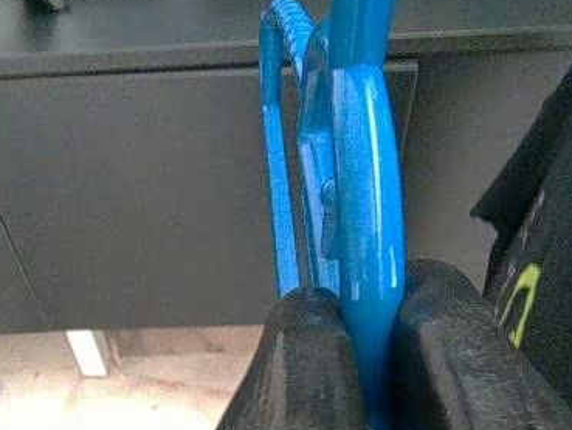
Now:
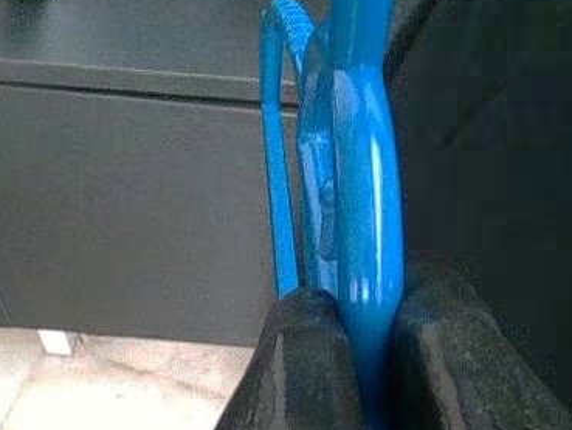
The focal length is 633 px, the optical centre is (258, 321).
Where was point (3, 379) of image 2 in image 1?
[46, 403]
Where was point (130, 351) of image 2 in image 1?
[161, 368]
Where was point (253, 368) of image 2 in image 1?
on the gripper
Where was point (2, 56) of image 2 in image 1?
[26, 51]
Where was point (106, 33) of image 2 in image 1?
[108, 27]
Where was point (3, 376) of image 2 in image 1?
[46, 400]
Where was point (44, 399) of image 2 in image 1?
[84, 417]
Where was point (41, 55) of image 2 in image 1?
[57, 47]
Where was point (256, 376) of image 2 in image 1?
on the gripper
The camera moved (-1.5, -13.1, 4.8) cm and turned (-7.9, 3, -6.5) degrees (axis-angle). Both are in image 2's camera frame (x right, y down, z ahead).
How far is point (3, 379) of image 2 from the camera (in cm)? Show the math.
In image 1: (46, 403)
Lens distortion: small
Without the rotation = (46, 403) rotated by (7.9, -3, 6.5) degrees = (7, 289)
Disparity in y = 289 - 379 = -90 px
Pixels from centre = 289 - 321 = -32 px
Depth = (focal length * move down - pixels from centre * move ahead) / disparity = (633 * (-13.1) - (-32) * 4.8) / (-90) = (-8292.3 - (-153.6)) / (-90) = -8138.7 / (-90) = 90.4 cm
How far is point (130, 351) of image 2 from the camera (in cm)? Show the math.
In image 1: (161, 368)
Lens distortion: small
Without the rotation = (161, 368) rotated by (7.9, -3, 6.5) degrees = (127, 267)
Disparity in y = 267 - 351 = -84 px
Pixels from centre = 267 - 321 = -54 px
Depth = (focal length * move down - pixels from centre * move ahead) / disparity = (633 * (-13.1) - (-54) * 4.8) / (-84) = (-8292.3 - (-259.2)) / (-84) = -8033.1 / (-84) = 95.6 cm
